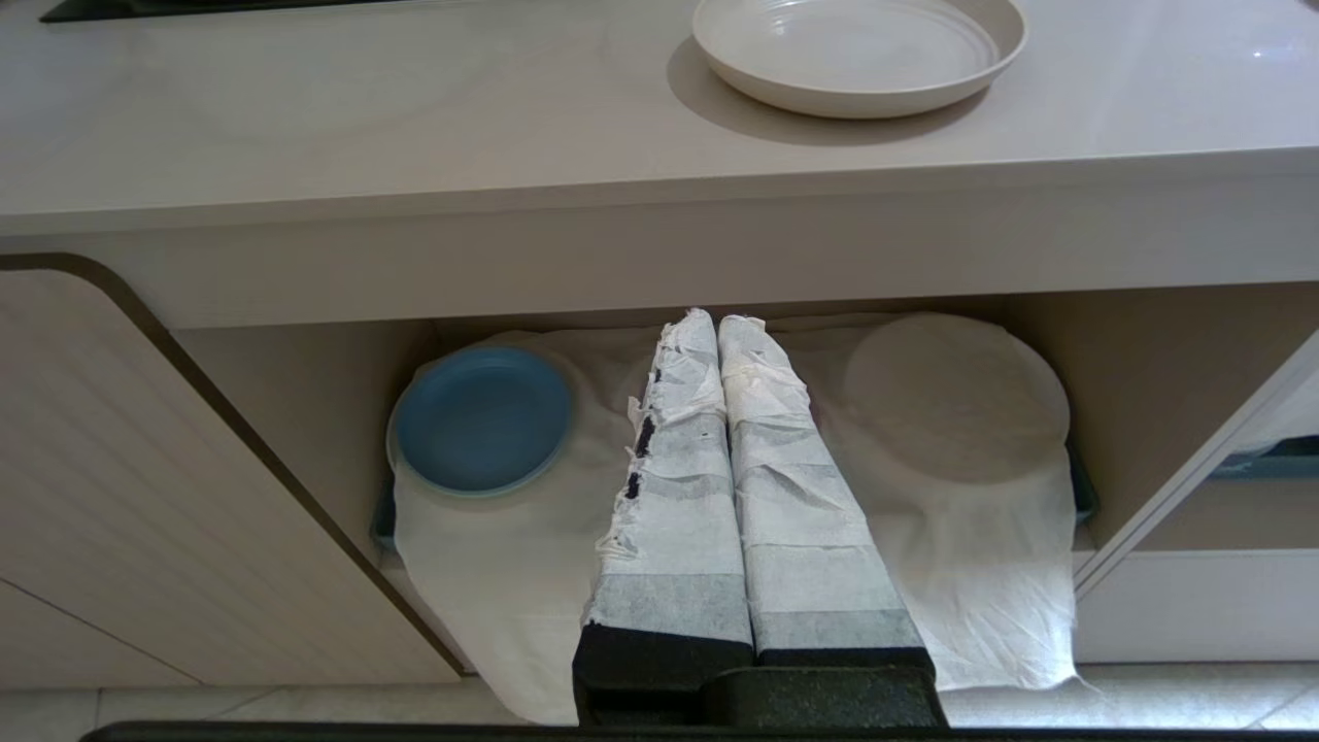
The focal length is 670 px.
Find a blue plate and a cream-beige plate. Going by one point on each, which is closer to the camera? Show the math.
Blue plate: pixel (487, 405), depth ~ 80.4 cm
Cream-beige plate: pixel (831, 58), depth ~ 43.4 cm
Comparison: 43.4 < 80.4
Closer to the camera: cream-beige plate
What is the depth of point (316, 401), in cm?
62.7
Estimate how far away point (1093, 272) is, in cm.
41.3
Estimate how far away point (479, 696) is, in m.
1.042
